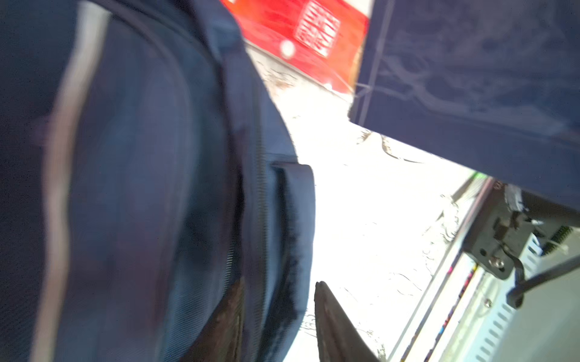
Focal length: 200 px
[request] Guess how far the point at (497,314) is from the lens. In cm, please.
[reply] Roughly 25.8 cm.
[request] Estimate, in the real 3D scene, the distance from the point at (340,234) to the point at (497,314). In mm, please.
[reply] Looks like 246 mm.
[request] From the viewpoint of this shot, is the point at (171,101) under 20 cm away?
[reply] yes
